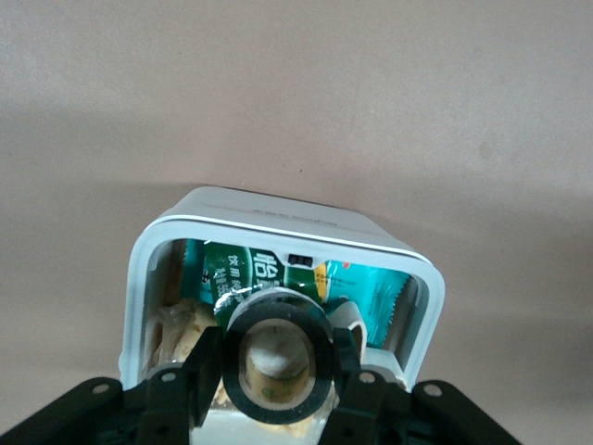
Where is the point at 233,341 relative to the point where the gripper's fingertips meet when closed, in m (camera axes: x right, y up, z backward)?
(-0.017, 0.015, 0.016)

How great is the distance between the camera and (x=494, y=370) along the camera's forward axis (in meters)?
0.340

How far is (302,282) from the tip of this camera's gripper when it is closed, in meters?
0.039

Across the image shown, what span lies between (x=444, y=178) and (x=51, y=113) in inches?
11.42

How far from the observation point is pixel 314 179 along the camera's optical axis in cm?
27.4

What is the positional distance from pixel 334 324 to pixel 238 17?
0.680 feet

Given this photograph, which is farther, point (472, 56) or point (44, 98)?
point (472, 56)

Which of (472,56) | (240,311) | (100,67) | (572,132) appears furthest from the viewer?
(572,132)

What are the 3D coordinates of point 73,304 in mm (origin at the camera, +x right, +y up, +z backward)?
(-178, -61, -280)

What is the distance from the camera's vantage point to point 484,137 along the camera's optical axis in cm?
27.9

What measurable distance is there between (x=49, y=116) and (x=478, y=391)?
0.429 meters

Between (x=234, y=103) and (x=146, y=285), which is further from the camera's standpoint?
(x=234, y=103)

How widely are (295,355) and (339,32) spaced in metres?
0.214

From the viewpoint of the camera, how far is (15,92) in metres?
0.237

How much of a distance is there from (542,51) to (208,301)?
0.297 meters

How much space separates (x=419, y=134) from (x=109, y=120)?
225mm

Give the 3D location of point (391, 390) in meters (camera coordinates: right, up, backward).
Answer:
(0.030, -0.053, -0.115)

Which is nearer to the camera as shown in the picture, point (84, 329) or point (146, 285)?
point (146, 285)

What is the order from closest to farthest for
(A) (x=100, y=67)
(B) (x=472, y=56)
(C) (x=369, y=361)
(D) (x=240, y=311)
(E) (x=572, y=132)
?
(D) (x=240, y=311), (C) (x=369, y=361), (A) (x=100, y=67), (B) (x=472, y=56), (E) (x=572, y=132)

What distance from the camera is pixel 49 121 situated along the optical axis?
0.244 m

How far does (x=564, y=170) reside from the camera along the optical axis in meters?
0.294

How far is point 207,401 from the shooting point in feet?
0.438

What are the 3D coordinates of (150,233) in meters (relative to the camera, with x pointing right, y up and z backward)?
(-0.064, -0.003, -0.154)

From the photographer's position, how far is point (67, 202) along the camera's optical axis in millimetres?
259

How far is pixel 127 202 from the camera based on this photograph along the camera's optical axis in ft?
0.866

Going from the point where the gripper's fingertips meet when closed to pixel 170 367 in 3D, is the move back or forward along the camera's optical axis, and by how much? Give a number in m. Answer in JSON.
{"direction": "back", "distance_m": 0.042}

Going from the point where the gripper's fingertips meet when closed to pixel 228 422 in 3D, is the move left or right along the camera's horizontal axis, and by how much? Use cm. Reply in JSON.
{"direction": "left", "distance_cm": 2.9}
